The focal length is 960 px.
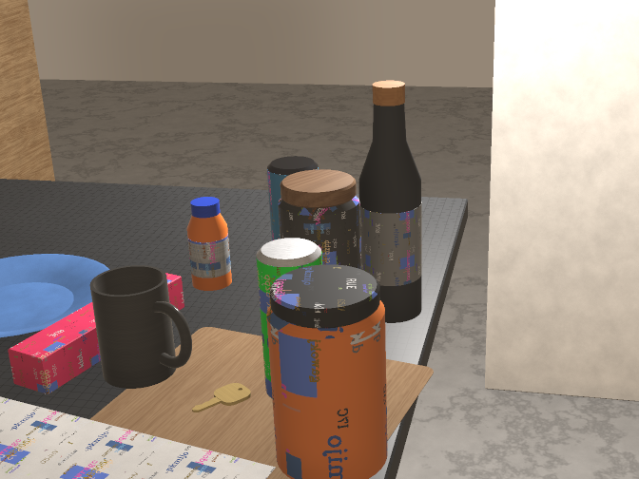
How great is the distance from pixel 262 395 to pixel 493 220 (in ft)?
4.504

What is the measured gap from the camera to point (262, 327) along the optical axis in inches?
31.13

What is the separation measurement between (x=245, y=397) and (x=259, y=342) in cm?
10.3

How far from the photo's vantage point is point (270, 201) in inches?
39.20

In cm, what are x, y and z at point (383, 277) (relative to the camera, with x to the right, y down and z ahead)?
(6.2, 3.6, 92.1)

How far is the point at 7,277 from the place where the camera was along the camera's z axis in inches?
41.75

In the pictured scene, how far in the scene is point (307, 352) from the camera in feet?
2.129

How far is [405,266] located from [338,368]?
0.281 m

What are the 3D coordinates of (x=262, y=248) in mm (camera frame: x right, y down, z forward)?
(-46, 7, 777)

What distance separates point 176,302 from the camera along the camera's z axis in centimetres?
97.7

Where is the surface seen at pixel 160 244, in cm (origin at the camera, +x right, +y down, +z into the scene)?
(-19.1, 0.6, 115.4)

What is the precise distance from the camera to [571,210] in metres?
2.061

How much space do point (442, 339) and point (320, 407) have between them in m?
1.888

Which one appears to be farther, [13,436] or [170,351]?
[170,351]

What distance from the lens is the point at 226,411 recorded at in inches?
31.56

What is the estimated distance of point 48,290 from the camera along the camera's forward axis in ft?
3.395

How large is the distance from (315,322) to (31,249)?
2.030 feet

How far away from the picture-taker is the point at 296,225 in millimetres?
853

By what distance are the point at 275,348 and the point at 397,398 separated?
0.179 metres
